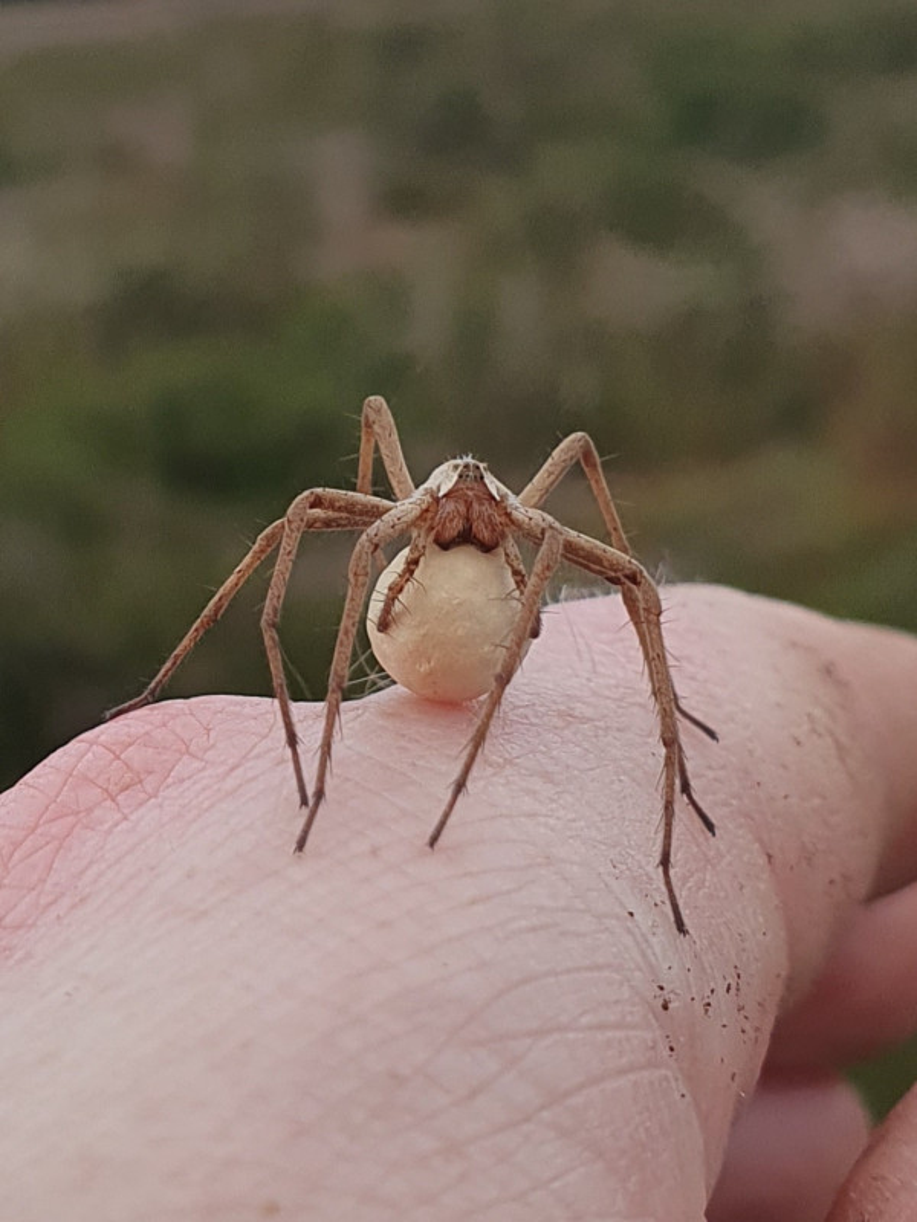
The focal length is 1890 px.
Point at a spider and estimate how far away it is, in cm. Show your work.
Location: (437, 538)
Edge pixels: (254, 547), (662, 643)
Apparent size = sqrt((662 - 254)^2 + (643 - 547)^2) = 419 px
Physical size ≈ 2.2 cm
Distance from the camera = focal length * physical size / apparent size = 1890 * 2.2 / 419 = 9.9 cm
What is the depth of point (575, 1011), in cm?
7.9
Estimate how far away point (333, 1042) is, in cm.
7.4
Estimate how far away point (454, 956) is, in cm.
7.8
